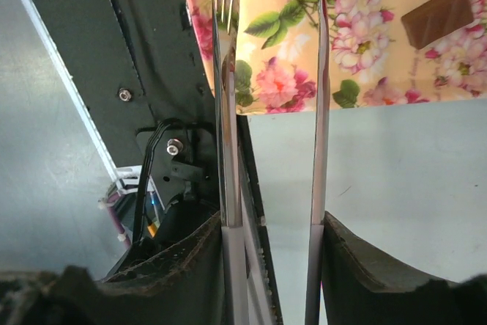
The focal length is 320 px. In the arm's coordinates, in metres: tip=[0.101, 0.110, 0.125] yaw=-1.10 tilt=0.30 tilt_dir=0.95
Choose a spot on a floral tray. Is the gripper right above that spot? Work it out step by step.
Floral tray: at (483, 60)
Where the gripper would land: (294, 108)
Offset right in the picture ≈ 0.125 m
Offset up in the picture ≈ 0.042 m
Picture right, in the arm's axes = (cos(yaw), sin(yaw)) = (cos(-1.10), sin(-1.10)) = (0.454, -0.891)
Picture up, in the arm's axes = (-sin(yaw), cos(yaw)) = (0.891, 0.454)
Move = offset right · picture right + offset up · picture up = 0.125 · (0.454, -0.891) + 0.042 · (0.891, 0.454) = (0.094, -0.092) m
Goal = tip + move = (0.101, 0.110) + (0.094, -0.092) = (0.195, 0.018) m
Length of the move = √(0.094² + (-0.092)²) = 0.132 m
Lined up (within 0.02 m)? 0.132 ≥ 0.02, so no
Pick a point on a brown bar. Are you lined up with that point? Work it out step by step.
Brown bar: at (440, 16)
Where the gripper would land: (294, 108)
Offset right in the picture ≈ 0.086 m
Offset up in the picture ≈ 0.070 m
Picture right, in the arm's axes = (cos(yaw), sin(yaw)) = (cos(-1.10), sin(-1.10)) = (0.454, -0.891)
Picture up, in the arm's axes = (-sin(yaw), cos(yaw)) = (0.891, 0.454)
Move = offset right · picture right + offset up · picture up = 0.086 · (0.454, -0.891) + 0.070 · (0.891, 0.454) = (0.101, -0.045) m
Goal = tip + move = (0.101, 0.110) + (0.101, -0.045) = (0.202, 0.065) m
Length of the move = √(0.101² + (-0.045)²) = 0.111 m
Lined up (within 0.02 m)? 0.111 ≥ 0.02, so no
